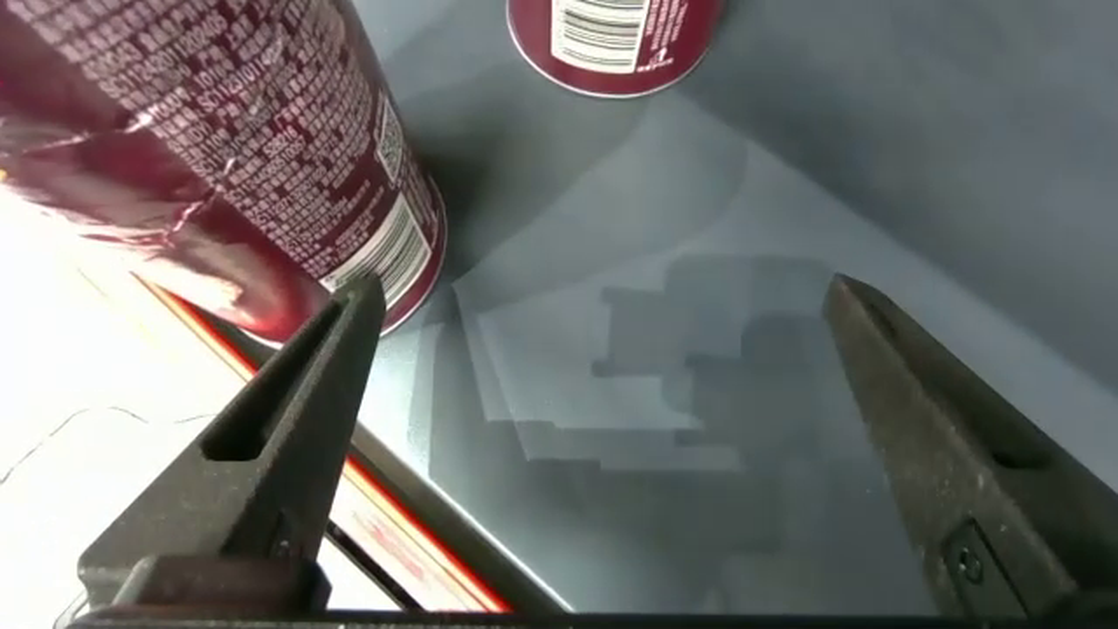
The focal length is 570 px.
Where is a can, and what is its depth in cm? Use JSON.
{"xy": [615, 49], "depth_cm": 16.1}
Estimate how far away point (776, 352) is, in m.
0.17
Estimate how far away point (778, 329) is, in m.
0.17
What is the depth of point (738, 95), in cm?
18.8
